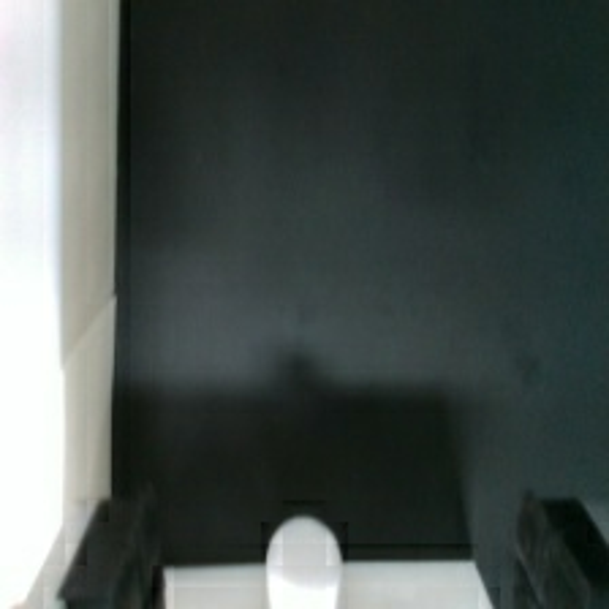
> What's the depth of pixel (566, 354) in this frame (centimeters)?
12.7
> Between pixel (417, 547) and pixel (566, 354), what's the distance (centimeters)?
5.5
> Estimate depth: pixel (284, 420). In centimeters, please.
12.6
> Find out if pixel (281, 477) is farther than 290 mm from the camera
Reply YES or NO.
NO
